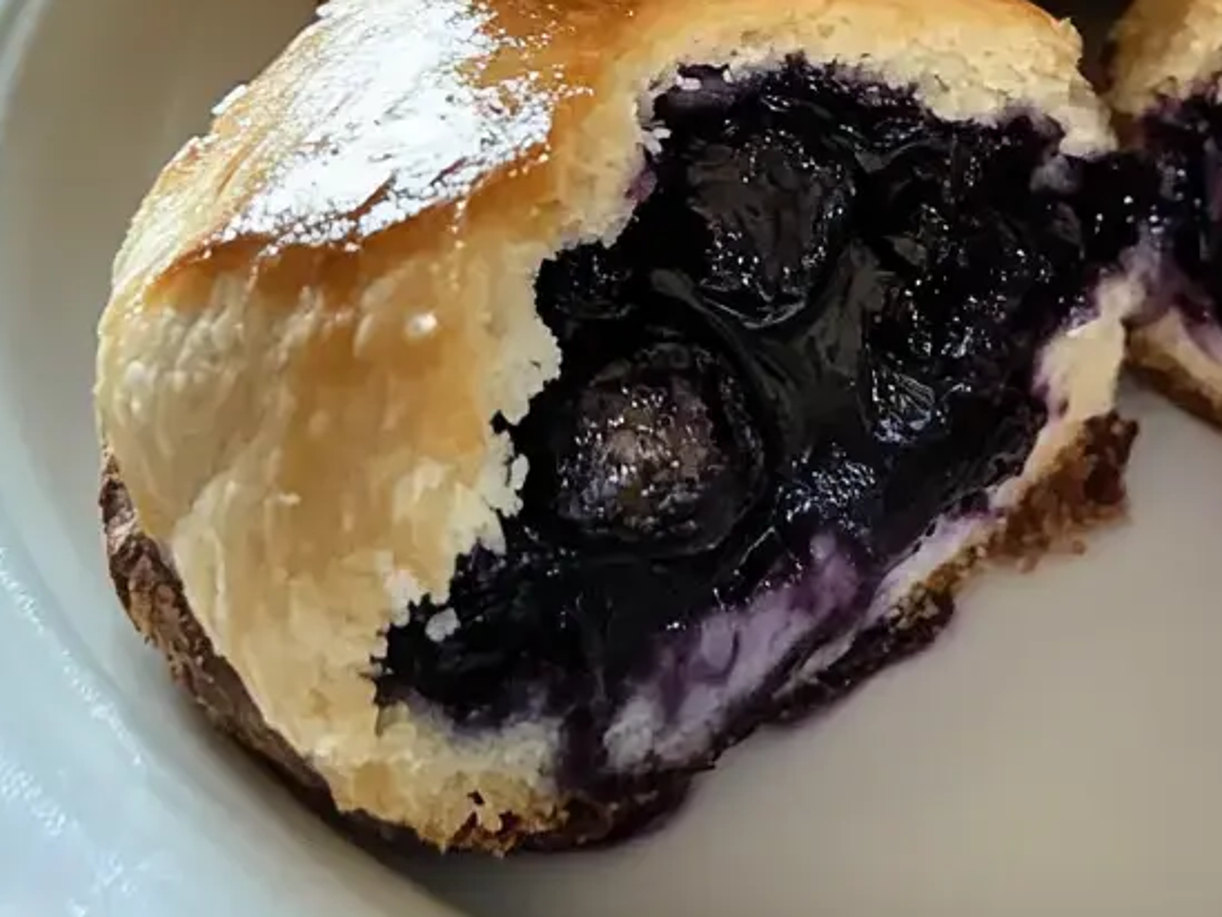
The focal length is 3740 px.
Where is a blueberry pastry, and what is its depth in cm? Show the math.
Location: (606, 361)
Opposite edges: (123, 599), (1098, 116)
Apparent size = √((1098 - 123)² + (599 - 116)²) = 1088 px
True size ≈ 7.0 cm
Depth = focal length · true size / apparent size = 3740 · 7.0 / 1088 = 24.1 cm
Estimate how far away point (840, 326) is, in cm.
25.0
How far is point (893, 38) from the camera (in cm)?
24.8
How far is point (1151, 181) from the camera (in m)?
0.269
